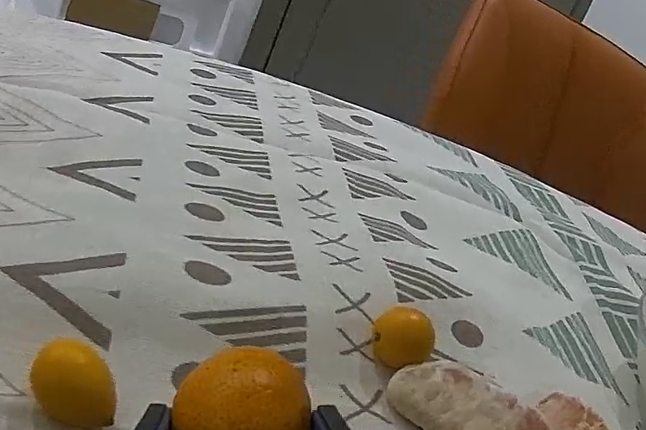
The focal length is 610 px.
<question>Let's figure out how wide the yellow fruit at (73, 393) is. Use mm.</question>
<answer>26 millimeters.</answer>
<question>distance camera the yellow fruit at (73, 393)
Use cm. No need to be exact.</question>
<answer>16 centimeters.</answer>
